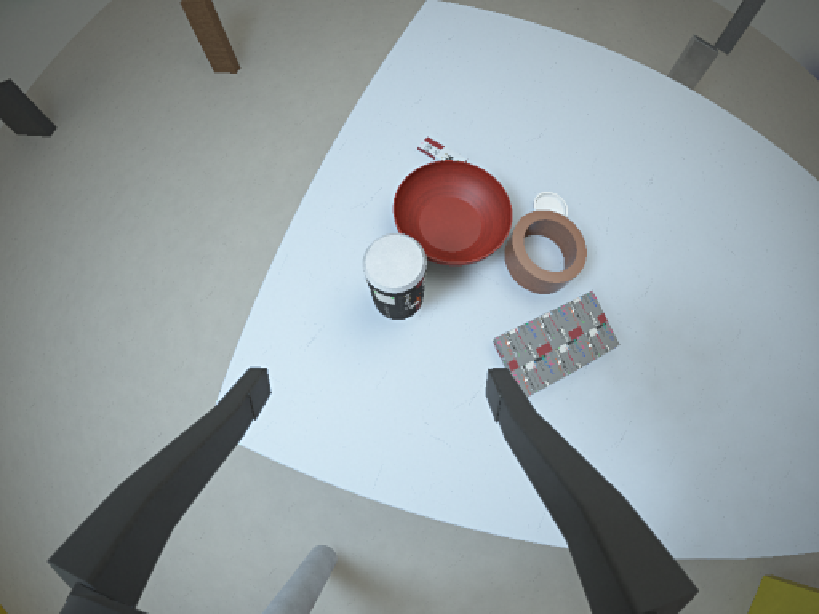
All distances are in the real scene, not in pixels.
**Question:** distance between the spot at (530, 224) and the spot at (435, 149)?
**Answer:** 196 mm

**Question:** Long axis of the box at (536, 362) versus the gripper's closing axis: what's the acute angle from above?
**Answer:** 23 deg

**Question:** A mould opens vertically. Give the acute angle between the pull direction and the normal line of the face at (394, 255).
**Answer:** 0 deg

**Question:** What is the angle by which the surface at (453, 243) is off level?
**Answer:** 3 deg

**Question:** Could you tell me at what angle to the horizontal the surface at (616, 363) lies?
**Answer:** 0 deg

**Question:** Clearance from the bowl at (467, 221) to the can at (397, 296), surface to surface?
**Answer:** 17 mm

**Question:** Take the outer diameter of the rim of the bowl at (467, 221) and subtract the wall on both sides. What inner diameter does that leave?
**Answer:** 155 mm

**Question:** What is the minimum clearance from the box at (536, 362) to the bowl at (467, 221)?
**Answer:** 95 mm

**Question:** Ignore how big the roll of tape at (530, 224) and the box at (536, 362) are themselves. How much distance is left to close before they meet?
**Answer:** 22 mm

